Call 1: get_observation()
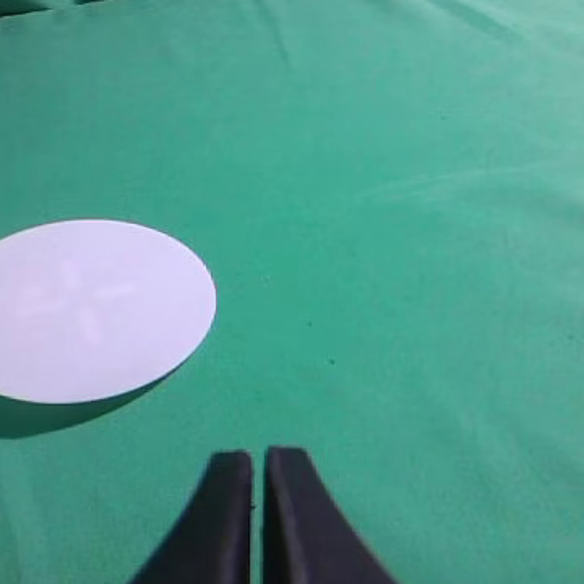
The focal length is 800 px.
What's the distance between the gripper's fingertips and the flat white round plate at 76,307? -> 241 mm.
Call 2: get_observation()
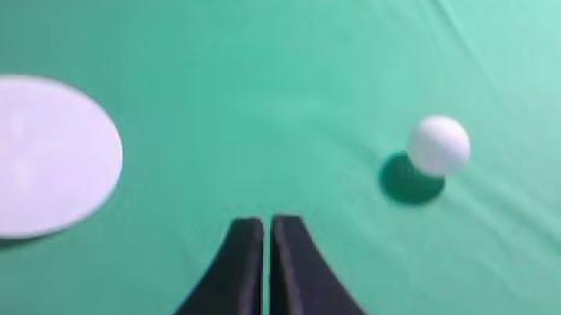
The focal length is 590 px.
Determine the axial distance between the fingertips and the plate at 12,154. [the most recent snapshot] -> 215 mm.
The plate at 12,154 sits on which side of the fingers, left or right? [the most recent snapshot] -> Left.
